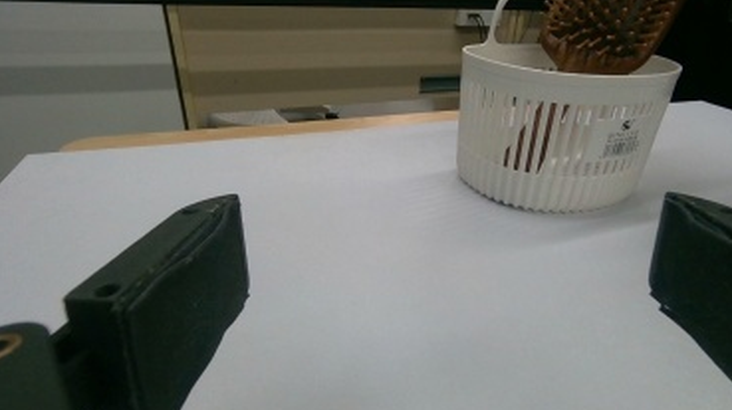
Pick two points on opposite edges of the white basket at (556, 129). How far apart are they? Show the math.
Physical size ≈ 13.4 cm
Edges: (461, 110), (650, 143)
Apparent size = √((650 − 461)² + (143 − 110)²) = 192 px
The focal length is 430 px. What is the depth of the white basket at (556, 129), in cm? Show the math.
Depth = focal length × physical size ÷ apparent size = 430 × 13.4 ÷ 192 = 30.0 cm
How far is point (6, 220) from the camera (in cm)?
26.7
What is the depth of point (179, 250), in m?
0.07
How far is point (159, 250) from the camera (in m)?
0.07
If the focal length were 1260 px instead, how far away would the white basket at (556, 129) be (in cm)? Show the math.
Depth = focal length × physical size ÷ apparent size = 1260 × 13.4 ÷ 192 = 87.9 cm
